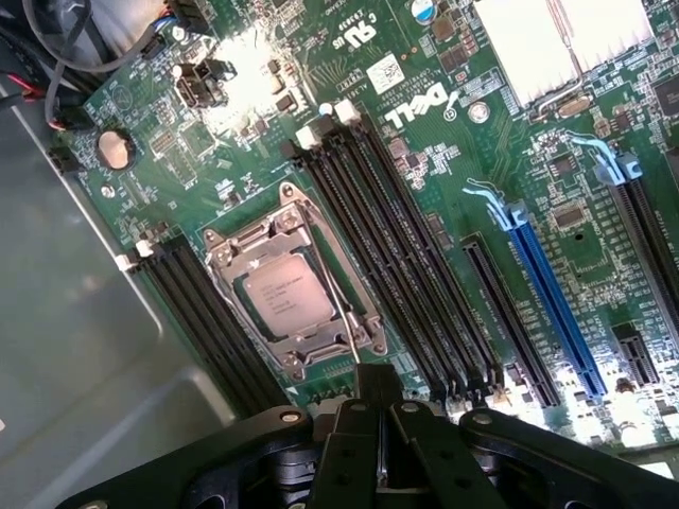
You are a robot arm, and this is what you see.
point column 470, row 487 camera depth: 7.3 cm
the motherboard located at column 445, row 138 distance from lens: 17.4 cm
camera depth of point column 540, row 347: 19.4 cm
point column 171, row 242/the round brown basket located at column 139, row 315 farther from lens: round brown basket not visible
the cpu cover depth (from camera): 22.2 cm
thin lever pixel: column 337, row 308
